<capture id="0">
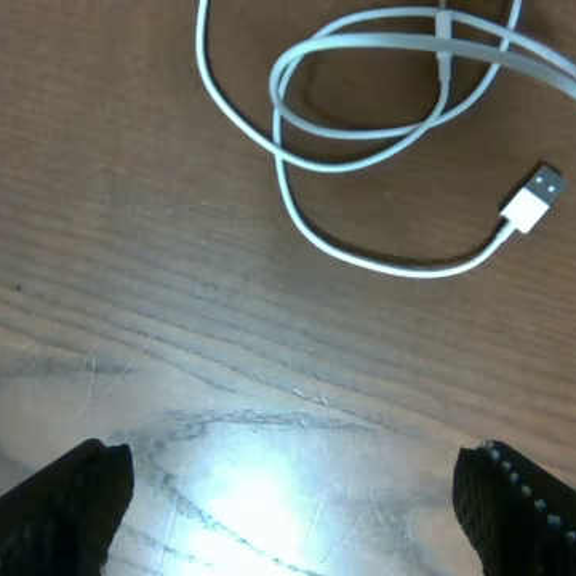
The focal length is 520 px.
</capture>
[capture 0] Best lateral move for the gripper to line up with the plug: right.
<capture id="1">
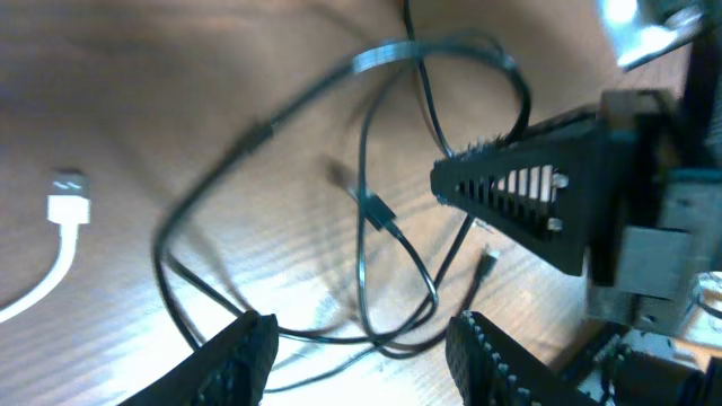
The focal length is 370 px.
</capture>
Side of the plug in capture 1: left.
